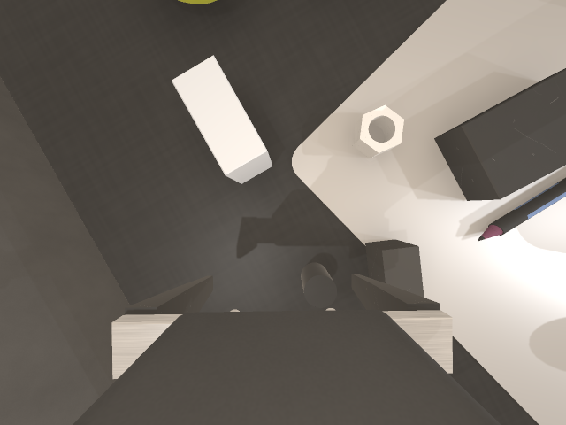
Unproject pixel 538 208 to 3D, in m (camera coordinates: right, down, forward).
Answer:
(0.204, -0.003, 0.157)

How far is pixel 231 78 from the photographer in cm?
17.2

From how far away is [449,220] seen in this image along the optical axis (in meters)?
0.170

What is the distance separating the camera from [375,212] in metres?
0.171

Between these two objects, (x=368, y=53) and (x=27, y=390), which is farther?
(x=27, y=390)

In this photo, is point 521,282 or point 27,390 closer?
point 521,282

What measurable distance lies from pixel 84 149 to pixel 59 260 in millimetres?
203

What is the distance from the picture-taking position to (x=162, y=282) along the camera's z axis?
6.99 inches

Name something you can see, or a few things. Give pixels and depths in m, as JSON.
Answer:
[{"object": "box", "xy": [223, 121], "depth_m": 0.125}, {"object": "nut", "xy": [387, 127], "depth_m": 0.161}, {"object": "block", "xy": [395, 265], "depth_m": 0.141}, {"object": "marker", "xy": [525, 211], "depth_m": 0.158}]

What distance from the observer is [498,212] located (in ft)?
0.553

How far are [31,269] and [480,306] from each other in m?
0.485

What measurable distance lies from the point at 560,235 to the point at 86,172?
0.418m

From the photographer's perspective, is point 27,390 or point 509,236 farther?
point 27,390

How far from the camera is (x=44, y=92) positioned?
0.175m

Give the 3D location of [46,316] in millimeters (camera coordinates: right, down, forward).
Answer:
(-279, 123, 232)

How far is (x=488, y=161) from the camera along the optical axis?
5.54 inches

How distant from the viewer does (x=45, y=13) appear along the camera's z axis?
17.4 cm

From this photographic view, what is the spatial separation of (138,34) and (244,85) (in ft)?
0.340
